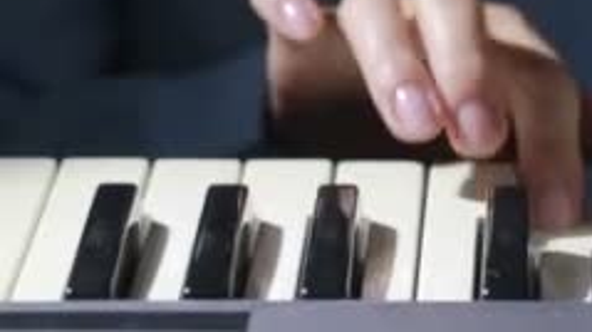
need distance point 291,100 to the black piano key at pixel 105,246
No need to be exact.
203 millimeters

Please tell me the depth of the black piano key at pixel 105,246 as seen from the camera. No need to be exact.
1135 millimeters

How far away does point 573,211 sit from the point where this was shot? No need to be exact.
1168 millimeters

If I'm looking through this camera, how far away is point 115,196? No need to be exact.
1160 millimeters

